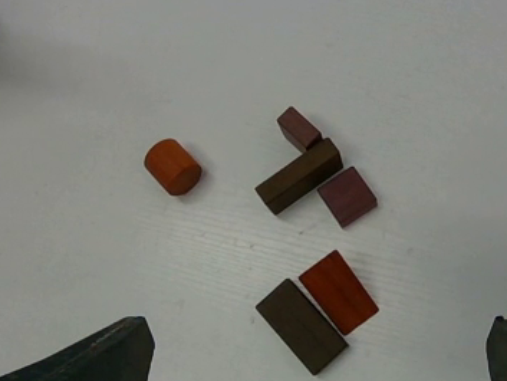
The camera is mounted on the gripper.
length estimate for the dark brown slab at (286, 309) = 6 cm
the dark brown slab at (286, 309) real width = 3 cm
